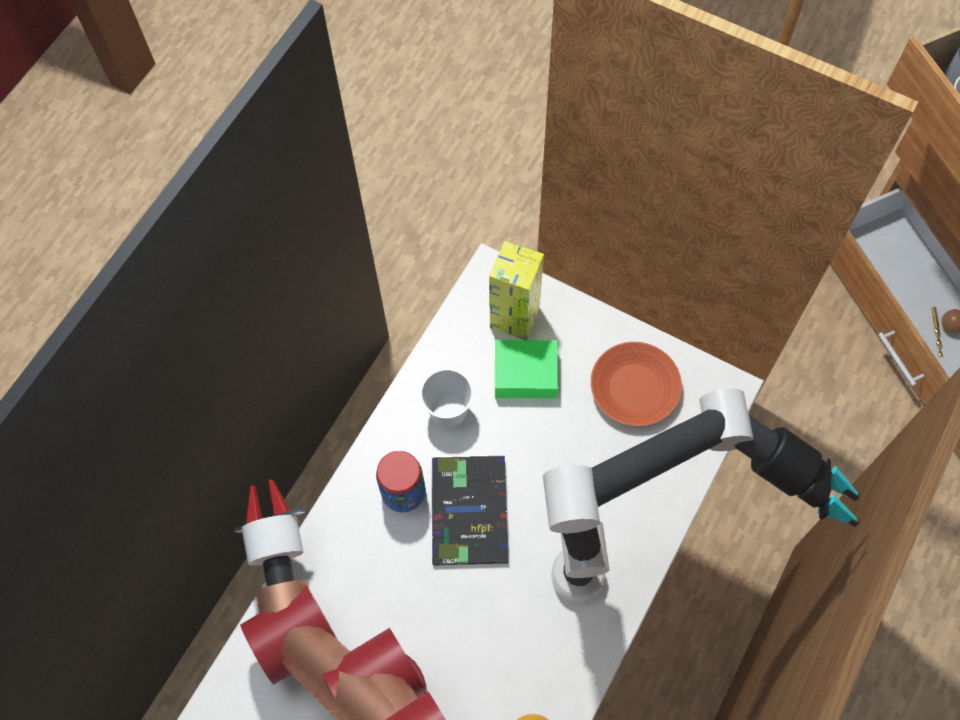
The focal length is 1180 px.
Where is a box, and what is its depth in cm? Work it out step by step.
Pixel: (526, 369)
Endpoints: (495, 369), (557, 369)
Size in pixels = 557 - 495 = 62 px
Physical size ≈ 10.0 cm
Depth = focal length * physical size / size in pixels = 1180 * 10.0 / 62 = 190.3 cm
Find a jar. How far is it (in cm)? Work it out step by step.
Pixel: (400, 481)
Endpoints: (378, 487), (423, 475)
Size in pixels = sqrt((423 - 378)^2 + (487 - 475)^2) = 47 px
Physical size ≈ 7.0 cm
Depth = focal length * physical size / size in pixels = 1180 * 7.0 / 47 = 175.7 cm
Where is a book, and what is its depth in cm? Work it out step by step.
Pixel: (469, 510)
Endpoints: (467, 456), (470, 563)
Size in pixels = sqrt((470 - 467)^2 + (563 - 456)^2) = 107 px
Physical size ≈ 17.1 cm
Depth = focal length * physical size / size in pixels = 1180 * 17.1 / 107 = 188.6 cm
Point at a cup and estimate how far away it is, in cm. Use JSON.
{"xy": [446, 396], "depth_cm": 193.5}
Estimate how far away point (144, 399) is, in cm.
176.1
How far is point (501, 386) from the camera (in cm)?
190.0
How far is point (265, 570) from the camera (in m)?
1.72
